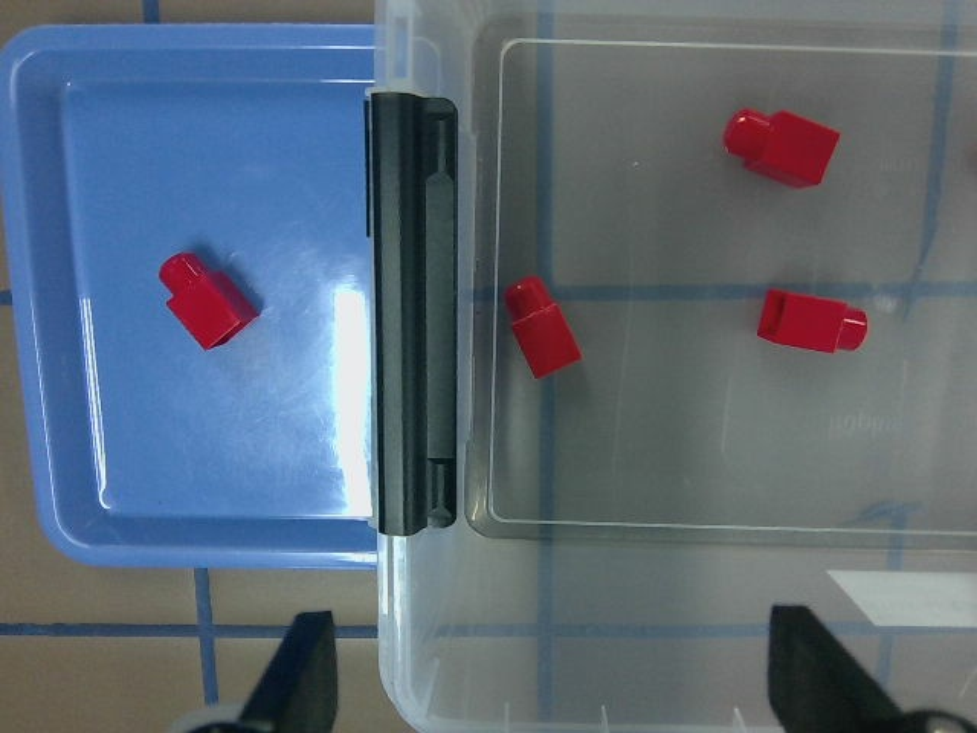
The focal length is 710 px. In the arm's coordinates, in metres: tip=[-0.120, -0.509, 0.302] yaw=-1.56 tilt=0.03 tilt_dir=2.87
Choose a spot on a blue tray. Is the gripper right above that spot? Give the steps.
Blue tray: pixel (161, 141)
Spot straight below the gripper: (519, 390)
Error right in the image ≈ -0.219 m
Error up in the image ≈ 0.161 m
Image right, in the arm's axes = (cos(yaw), sin(yaw)) = (cos(-1.56), sin(-1.56)) = (0.011, -1.000)
Image up, in the arm's axes = (-sin(yaw), cos(yaw)) = (1.000, 0.011)
Move = error right · image right + error up · image up = -0.219 · (0.011, -1.000) + 0.161 · (1.000, 0.011) = (0.159, 0.221) m
New position = tip + move = (-0.120, -0.509) + (0.159, 0.221) = (0.039, -0.288) m
Distance to move = √(0.159² + 0.221²) = 0.272 m
Lined up (within 0.02 m)? 0.272 ≥ 0.02, so no
